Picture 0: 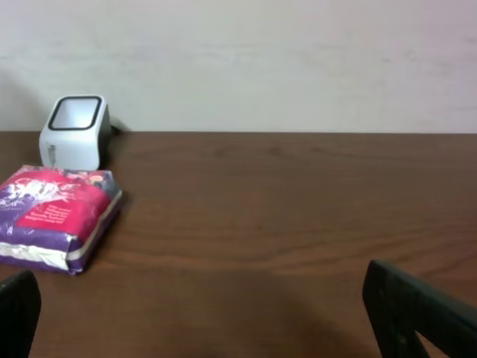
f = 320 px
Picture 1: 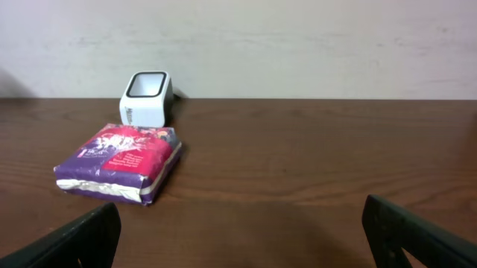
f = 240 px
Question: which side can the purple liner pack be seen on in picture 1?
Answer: left

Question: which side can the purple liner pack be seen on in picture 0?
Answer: left

